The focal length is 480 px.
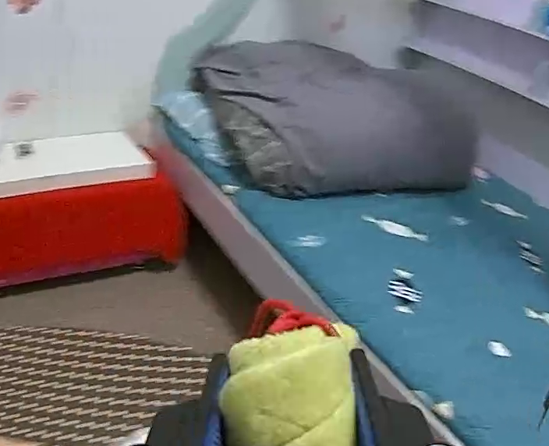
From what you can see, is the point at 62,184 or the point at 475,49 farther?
the point at 475,49

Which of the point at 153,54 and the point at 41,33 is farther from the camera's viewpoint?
the point at 153,54

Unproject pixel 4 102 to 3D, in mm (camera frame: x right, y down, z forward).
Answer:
(-883, -402, 1355)

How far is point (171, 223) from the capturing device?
5.017 ft

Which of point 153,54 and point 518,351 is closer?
point 518,351

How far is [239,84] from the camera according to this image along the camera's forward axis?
1432 millimetres

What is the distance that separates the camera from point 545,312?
103.7cm

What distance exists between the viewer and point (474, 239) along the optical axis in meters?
1.309

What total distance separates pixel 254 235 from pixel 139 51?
2.705ft

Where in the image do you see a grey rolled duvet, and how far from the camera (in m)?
(334, 123), 1.310 m

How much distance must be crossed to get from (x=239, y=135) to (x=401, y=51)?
4.032 feet

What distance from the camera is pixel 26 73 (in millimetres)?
1350

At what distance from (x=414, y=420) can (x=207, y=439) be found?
3.9 cm

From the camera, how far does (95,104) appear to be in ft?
5.059

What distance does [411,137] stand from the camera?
1.419 meters

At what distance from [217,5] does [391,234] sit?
1.005 metres

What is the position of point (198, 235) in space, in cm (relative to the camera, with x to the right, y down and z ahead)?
(-28.4, 4.4, 177.5)

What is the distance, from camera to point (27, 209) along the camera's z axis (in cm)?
122.5
